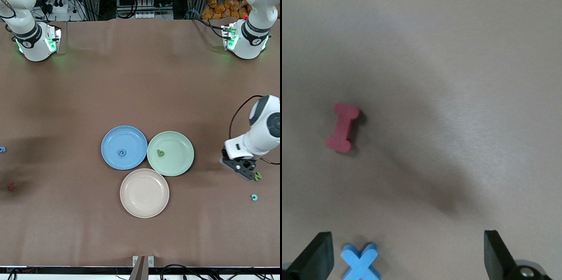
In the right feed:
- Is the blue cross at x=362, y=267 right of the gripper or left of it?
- Left
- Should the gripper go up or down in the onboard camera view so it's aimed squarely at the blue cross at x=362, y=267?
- Down
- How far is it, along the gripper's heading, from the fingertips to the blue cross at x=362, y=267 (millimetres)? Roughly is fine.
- 19 millimeters
